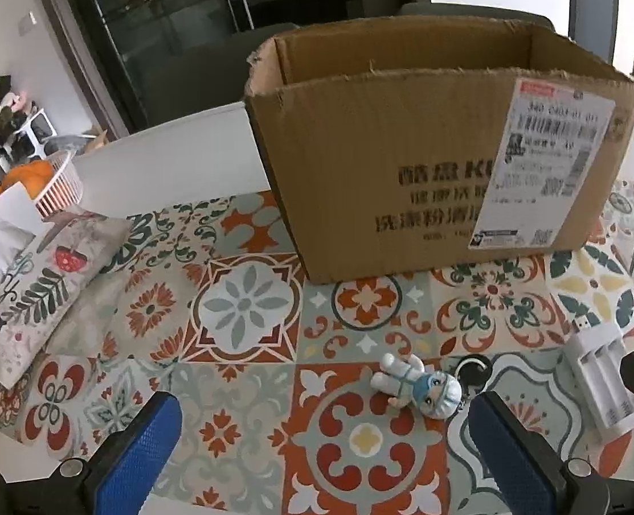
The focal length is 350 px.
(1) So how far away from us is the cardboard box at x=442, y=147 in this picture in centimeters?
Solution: 17.0 centimetres
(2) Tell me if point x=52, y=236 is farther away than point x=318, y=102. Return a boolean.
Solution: True
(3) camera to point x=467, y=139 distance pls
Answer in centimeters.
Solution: 16.5 centimetres
